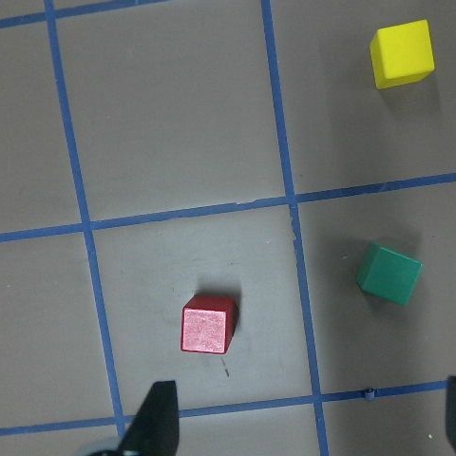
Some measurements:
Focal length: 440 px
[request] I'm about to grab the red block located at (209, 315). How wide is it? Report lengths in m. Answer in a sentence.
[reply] The real-world width of the red block located at (209, 315) is close to 0.056 meters.
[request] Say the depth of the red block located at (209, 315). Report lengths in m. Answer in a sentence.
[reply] In camera coordinates, the red block located at (209, 315) has a depth of 0.462 meters.
